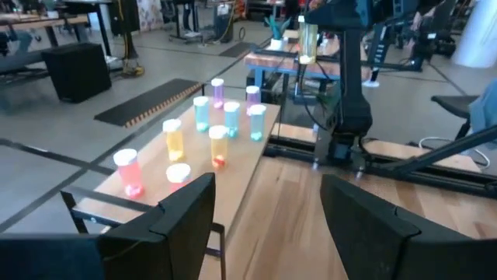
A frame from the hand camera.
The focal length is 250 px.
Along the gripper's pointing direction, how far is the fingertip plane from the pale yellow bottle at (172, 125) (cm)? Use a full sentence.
Ignoring sideways offset, the pale yellow bottle at (172, 125) is ahead of the fingertips along the tool axis by 26.4 centimeters.
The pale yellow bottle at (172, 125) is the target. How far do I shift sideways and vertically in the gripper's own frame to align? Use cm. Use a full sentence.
To line the gripper up with the pale yellow bottle at (172, 125) in its own frame, it should move 12.7 centimeters left and 4.9 centimeters down.
